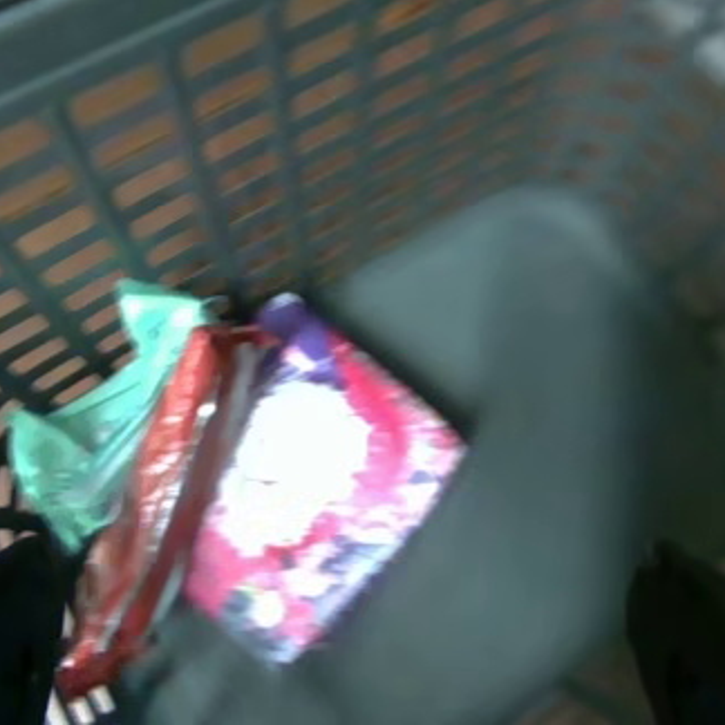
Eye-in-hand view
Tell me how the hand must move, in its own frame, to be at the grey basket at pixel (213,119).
1.7 inches to the left, 1.0 inches up, 7.1 inches forward

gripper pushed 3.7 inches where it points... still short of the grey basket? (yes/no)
Yes

